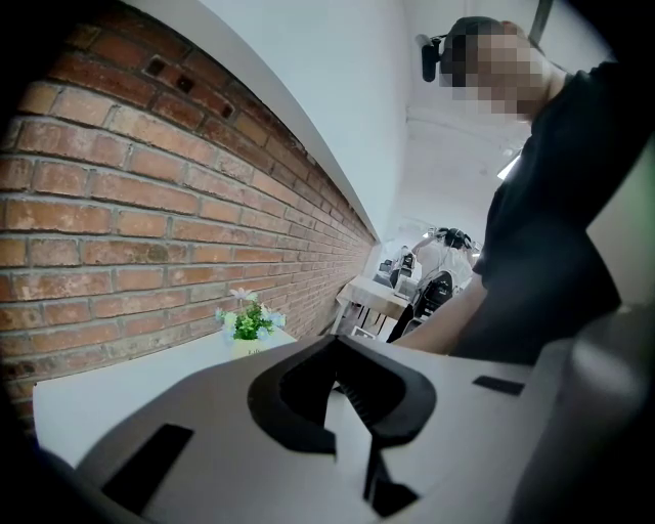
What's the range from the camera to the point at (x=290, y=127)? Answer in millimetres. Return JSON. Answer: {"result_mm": 351}
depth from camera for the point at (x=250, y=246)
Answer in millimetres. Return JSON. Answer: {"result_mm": 475}
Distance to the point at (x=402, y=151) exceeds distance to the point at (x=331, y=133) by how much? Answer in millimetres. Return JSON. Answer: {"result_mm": 1398}
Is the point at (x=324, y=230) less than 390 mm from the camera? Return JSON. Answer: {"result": false}
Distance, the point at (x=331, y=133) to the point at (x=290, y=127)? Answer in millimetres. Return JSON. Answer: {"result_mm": 123}
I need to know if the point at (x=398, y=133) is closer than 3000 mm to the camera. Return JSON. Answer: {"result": true}
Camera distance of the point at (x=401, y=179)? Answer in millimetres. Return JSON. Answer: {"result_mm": 2571}
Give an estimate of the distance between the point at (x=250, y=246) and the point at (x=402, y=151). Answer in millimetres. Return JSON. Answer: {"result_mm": 2375}
